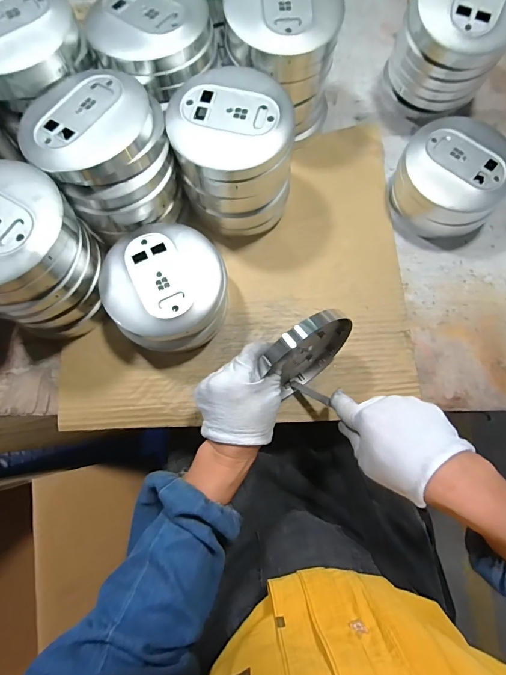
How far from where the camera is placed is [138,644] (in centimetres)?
26.0

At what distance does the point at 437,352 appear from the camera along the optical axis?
45.6 cm

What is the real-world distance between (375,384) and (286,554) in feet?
0.717

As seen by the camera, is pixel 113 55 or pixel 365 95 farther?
pixel 365 95

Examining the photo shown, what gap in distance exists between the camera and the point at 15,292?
14.29 inches

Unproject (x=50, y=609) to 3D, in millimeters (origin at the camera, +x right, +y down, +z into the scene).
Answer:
(-265, 355, 457)

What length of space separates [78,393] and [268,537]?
286mm

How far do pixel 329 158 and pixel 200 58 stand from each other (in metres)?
0.210

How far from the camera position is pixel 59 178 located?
1.153ft

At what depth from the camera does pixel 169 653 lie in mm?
277

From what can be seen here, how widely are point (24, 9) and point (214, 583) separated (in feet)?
1.956

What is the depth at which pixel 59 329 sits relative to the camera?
17.11 inches

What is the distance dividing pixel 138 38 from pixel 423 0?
0.331 metres

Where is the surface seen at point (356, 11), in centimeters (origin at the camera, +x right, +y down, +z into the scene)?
(16.5, -52.1, 55.9)

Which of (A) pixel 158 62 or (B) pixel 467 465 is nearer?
(B) pixel 467 465

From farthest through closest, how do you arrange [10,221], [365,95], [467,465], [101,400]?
[365,95] → [101,400] → [10,221] → [467,465]

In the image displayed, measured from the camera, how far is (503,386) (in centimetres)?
44.2

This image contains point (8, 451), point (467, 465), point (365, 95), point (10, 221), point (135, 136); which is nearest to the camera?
point (467, 465)

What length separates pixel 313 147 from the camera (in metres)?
0.512

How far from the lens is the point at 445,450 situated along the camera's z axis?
27.1cm

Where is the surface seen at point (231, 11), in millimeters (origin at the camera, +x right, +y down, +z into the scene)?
(-23, -359, 385)

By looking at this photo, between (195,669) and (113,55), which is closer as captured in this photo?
(195,669)

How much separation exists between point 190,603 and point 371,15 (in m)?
0.843
